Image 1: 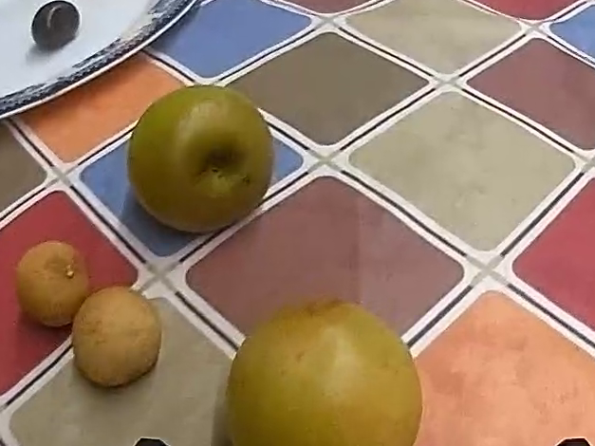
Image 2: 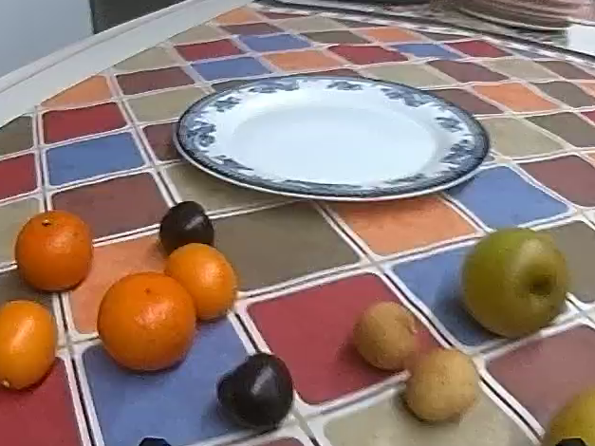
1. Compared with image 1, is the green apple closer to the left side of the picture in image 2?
no
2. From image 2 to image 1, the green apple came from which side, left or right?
right
